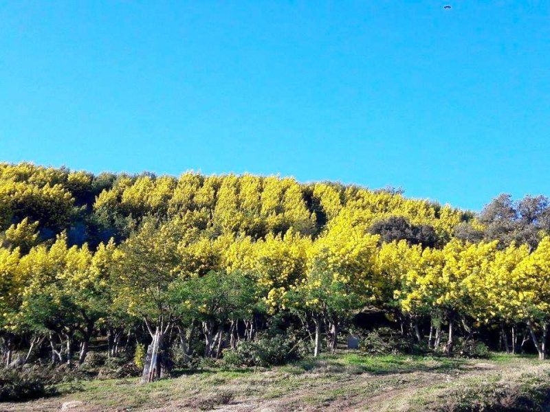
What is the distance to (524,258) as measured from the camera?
3133 centimetres

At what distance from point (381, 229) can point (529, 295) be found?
3391 cm

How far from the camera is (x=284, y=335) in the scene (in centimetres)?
3325

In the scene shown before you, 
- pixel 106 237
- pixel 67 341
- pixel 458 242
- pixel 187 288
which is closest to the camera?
pixel 187 288

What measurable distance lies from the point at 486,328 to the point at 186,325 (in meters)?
27.2

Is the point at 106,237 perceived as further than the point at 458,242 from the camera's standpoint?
Yes

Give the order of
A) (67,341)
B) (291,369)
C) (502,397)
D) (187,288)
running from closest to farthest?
(502,397), (291,369), (187,288), (67,341)

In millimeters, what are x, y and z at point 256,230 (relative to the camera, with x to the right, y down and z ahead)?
(-3096, 4147, 75500)

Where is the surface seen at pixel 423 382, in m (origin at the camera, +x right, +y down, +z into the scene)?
(6.74, 8.02, 20.20)

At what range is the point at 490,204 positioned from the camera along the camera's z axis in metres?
60.5

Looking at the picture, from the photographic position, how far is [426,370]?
78.5ft

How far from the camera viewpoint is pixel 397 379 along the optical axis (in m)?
20.8

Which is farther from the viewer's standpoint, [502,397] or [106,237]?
[106,237]

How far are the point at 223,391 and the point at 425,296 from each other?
19264 millimetres

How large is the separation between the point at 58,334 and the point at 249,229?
39597mm

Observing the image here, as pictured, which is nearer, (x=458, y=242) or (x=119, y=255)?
(x=119, y=255)

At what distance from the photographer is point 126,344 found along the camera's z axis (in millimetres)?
40469

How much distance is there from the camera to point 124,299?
25.3 metres

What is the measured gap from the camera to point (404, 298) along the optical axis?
3400cm

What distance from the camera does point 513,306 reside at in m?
30.2

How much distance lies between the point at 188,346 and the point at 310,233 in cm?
4299

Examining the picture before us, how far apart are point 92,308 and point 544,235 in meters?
45.7

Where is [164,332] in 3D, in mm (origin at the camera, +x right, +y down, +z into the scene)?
(-6213, 7142, 25016)
